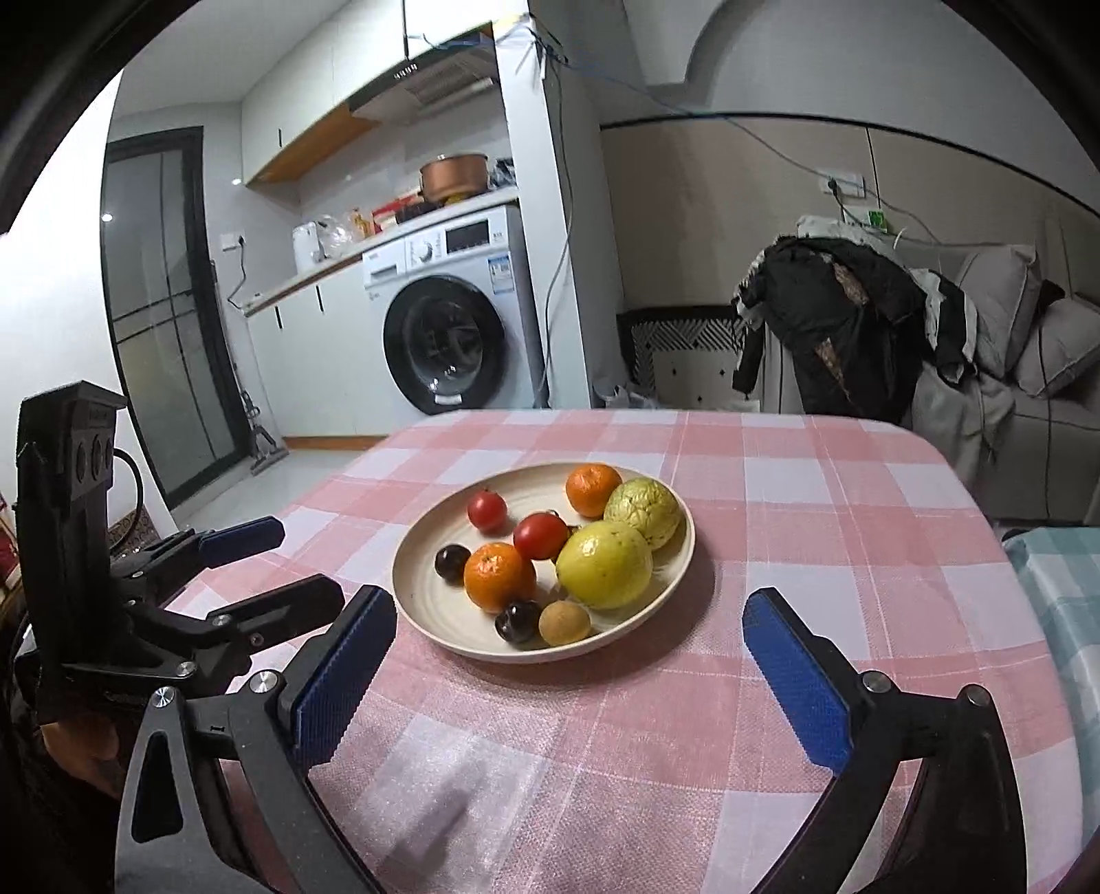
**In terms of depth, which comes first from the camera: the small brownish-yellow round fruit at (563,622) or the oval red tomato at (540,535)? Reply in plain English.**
When the small brownish-yellow round fruit at (563,622) and the oval red tomato at (540,535) are compared by distance to the camera, the closer is the small brownish-yellow round fruit.

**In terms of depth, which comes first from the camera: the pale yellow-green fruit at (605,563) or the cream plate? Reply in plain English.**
When the pale yellow-green fruit at (605,563) and the cream plate are compared by distance to the camera, the closer is the pale yellow-green fruit.

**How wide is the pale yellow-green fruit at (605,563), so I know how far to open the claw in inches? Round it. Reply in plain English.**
A gripper closing on the pale yellow-green fruit at (605,563) needs an opening of about 2 inches.

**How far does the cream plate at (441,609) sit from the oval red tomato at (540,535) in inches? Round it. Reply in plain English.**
The estimated distance from the cream plate at (441,609) to the oval red tomato at (540,535) is 3 inches.

